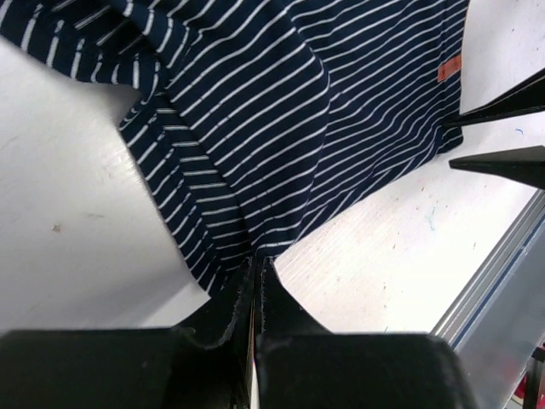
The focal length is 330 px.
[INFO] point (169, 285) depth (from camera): 0.15m
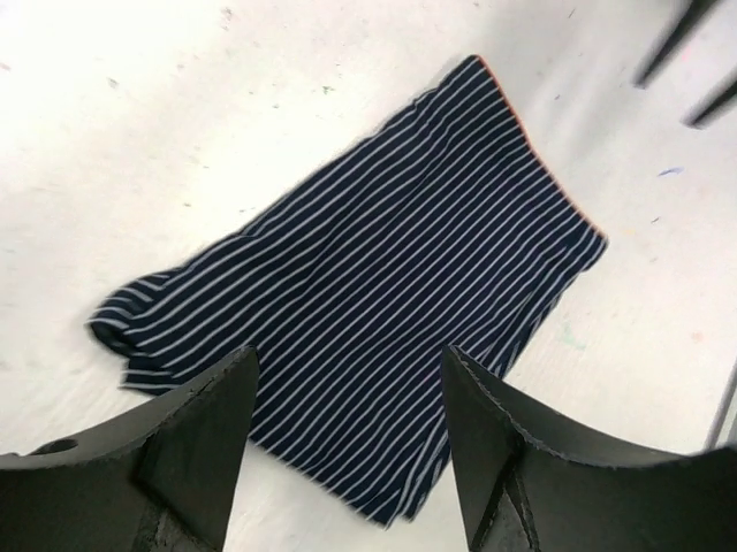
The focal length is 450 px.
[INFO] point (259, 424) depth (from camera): 0.23m
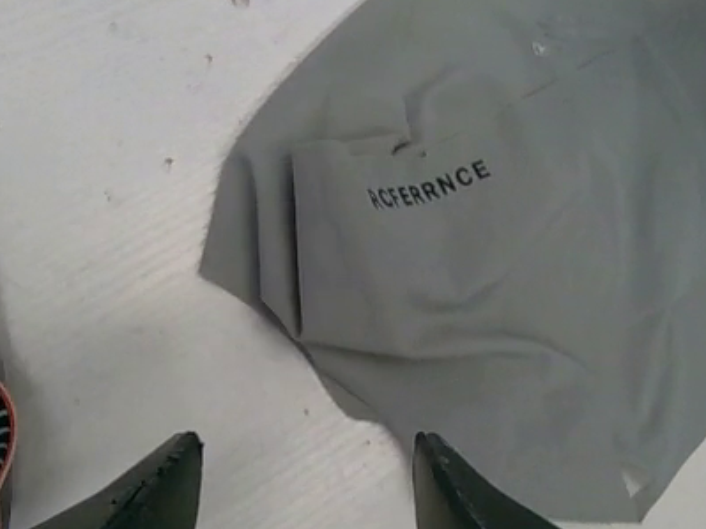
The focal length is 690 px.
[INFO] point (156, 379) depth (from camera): 0.24m
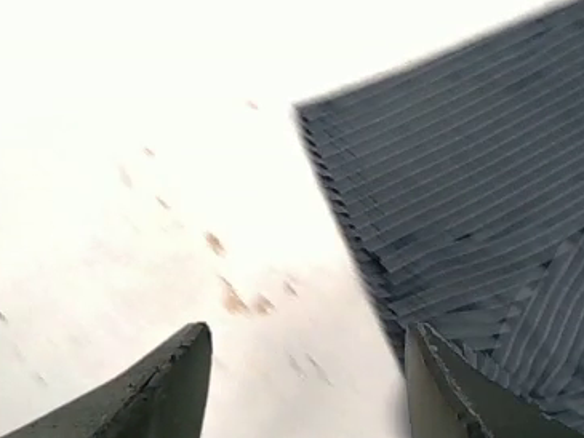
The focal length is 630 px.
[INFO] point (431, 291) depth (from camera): 0.30m
